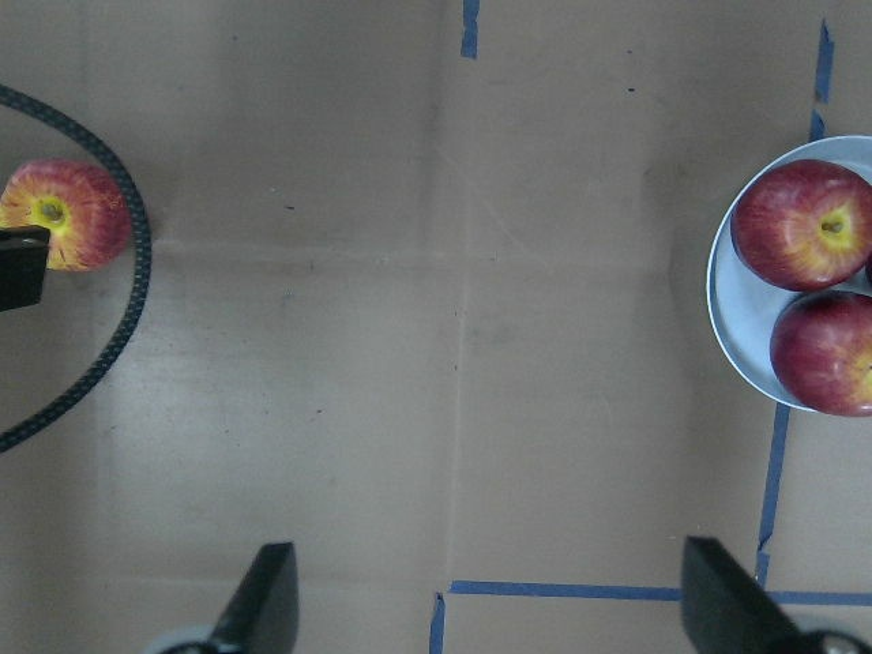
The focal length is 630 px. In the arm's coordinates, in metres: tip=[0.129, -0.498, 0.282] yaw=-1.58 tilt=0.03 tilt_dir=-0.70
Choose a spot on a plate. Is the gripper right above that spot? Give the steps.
Plate: at (745, 305)
Going straight down, the gripper lands at: (450, 380)
Offset right in the picture ≈ 0.202 m
Offset up in the picture ≈ 0.048 m
Picture right, in the arm's axes = (cos(yaw), sin(yaw)) = (cos(-1.58), sin(-1.58)) = (-0.009, -1.000)
Picture up, in the arm's axes = (-sin(yaw), cos(yaw)) = (1.000, -0.009)
Move = offset right * picture right + offset up * picture up = 0.202 * (-0.009, -1.000) + 0.048 * (1.000, -0.009) = (0.046, -0.202) m
Goal = tip + move = (0.129, -0.498) + (0.046, -0.202) = (0.175, -0.700) m
Length of the move = sqrt(0.046^2 + (-0.202)^2) = 0.207 m
Lined up (within 0.02 m)? 0.207 >= 0.02, so no
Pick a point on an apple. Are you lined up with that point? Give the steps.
Apple: at (74, 198)
Going straight down, the gripper lands at: (450, 380)
Offset right in the picture ≈ -0.214 m
Offset up in the picture ≈ 0.122 m
Picture right, in the arm's axes = (cos(yaw), sin(yaw)) = (cos(-1.58), sin(-1.58)) = (-0.009, -1.000)
Picture up, in the arm's axes = (-sin(yaw), cos(yaw)) = (1.000, -0.009)
Move = offset right * picture right + offset up * picture up = -0.214 * (-0.009, -1.000) + 0.122 * (1.000, -0.009) = (0.124, 0.213) m
Goal = tip + move = (0.129, -0.498) + (0.124, 0.213) = (0.253, -0.285) m
Length of the move = sqrt(0.124^2 + 0.213^2) = 0.246 m
Lined up (within 0.02 m)? 0.246 >= 0.02, so no
